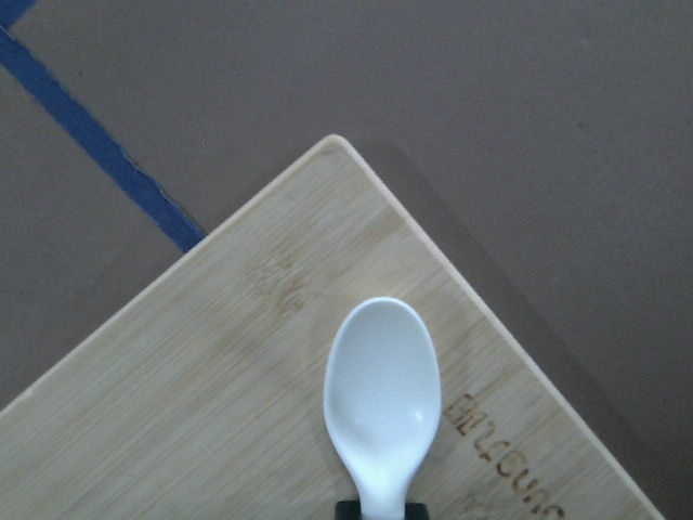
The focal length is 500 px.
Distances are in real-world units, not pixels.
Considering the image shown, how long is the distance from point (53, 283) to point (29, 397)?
3.6cm

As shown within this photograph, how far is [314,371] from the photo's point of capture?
0.151 metres

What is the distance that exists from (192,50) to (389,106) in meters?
0.066

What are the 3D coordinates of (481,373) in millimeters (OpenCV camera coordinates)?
(41, 33, 152)

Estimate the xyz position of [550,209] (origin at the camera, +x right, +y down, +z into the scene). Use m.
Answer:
(0.068, -0.018, 0.168)

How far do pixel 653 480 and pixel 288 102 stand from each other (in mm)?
177

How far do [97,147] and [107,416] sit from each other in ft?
0.276

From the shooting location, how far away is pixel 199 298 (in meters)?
0.149

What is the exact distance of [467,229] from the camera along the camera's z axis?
16.7 centimetres

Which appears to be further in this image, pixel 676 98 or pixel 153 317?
pixel 676 98

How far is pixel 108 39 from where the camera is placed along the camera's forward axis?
0.162 metres

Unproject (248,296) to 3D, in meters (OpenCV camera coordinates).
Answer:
(-0.029, 0.010, 0.149)

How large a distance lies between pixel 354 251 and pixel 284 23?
0.259 feet

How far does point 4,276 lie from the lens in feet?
0.531

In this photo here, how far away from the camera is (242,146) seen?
16.4cm

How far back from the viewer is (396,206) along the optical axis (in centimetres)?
15.1

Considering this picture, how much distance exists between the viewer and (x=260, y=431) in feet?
0.494

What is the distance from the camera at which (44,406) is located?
0.486 ft
